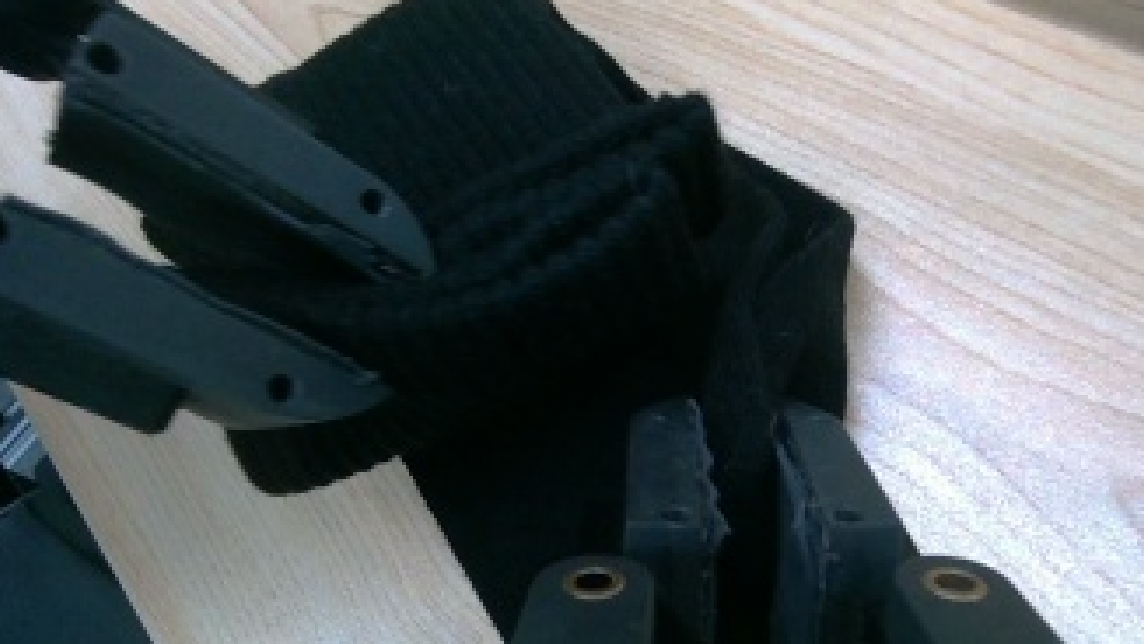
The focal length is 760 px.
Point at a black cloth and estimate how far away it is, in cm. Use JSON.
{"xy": [634, 285], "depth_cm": 9.5}
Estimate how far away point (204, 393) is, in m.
0.081
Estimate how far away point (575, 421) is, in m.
0.105
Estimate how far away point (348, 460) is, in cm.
10.2
